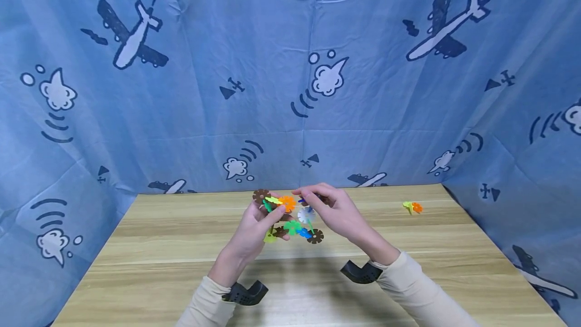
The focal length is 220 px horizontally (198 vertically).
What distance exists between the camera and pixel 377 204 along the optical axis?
2.165 feet

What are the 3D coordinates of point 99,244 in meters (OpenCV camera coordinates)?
(-0.472, 0.234, 0.561)

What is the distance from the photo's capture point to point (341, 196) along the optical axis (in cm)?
35.6

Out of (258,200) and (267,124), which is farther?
(267,124)

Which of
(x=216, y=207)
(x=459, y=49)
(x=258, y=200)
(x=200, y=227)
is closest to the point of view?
(x=258, y=200)

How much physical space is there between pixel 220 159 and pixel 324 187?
1.205 feet

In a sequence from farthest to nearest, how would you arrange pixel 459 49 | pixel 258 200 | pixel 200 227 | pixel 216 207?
1. pixel 216 207
2. pixel 200 227
3. pixel 459 49
4. pixel 258 200

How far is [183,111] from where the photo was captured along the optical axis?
53.2 cm

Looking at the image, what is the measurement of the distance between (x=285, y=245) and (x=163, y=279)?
292 millimetres

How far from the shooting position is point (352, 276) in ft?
1.152

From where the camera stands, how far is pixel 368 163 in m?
0.651

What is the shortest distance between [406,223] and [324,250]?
9.70 inches

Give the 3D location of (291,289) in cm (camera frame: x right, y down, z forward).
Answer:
(2.2, 30.3, 47.0)

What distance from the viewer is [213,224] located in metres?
0.612

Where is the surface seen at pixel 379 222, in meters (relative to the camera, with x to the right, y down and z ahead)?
(0.269, 0.181, 0.596)

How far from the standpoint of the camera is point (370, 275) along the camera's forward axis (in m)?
0.346

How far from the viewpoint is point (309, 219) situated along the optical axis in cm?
39.4

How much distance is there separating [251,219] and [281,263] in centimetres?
21.5

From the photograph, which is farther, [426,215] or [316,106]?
[426,215]

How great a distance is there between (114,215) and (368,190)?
0.793m

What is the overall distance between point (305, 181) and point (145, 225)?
1.591ft

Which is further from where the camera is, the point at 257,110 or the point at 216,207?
the point at 216,207

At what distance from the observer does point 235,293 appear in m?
0.349
